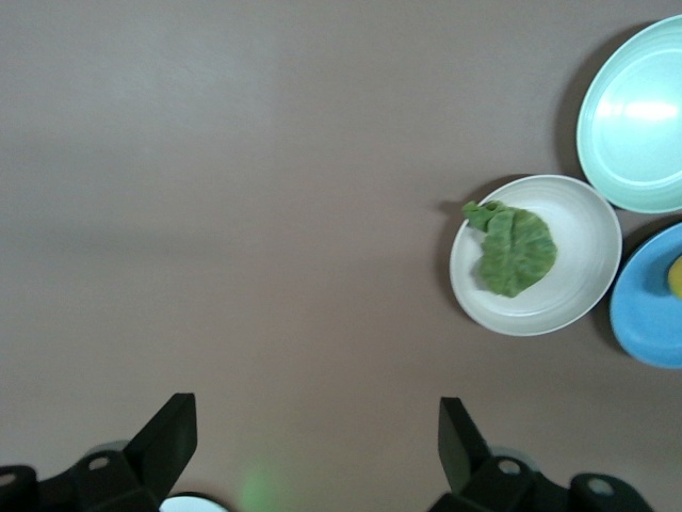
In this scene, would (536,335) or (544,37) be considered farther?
(536,335)

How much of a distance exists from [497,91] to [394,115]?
11.4cm

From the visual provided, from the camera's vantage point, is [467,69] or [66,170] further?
[66,170]

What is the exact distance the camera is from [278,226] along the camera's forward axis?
0.50 m

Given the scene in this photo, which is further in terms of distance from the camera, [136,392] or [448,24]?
[136,392]

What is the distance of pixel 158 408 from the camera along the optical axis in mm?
585

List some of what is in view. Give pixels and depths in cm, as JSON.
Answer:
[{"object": "beige plate", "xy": [581, 224], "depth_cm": 48.7}, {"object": "lettuce", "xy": [514, 251], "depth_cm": 48.9}]

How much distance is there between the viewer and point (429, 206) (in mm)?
490

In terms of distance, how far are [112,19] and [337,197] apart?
0.30 m

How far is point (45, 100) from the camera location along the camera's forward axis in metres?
0.46

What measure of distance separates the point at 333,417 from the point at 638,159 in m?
0.50

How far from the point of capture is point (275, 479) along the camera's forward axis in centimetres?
62.4

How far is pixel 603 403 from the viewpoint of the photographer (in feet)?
1.88

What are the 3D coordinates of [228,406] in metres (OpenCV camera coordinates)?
(-0.164, 0.207, 0.583)

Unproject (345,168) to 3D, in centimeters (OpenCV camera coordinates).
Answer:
(0.2, -10.7, 47.7)

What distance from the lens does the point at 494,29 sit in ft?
1.41

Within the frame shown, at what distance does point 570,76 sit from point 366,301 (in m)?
0.34

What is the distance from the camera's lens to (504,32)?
43.1 centimetres
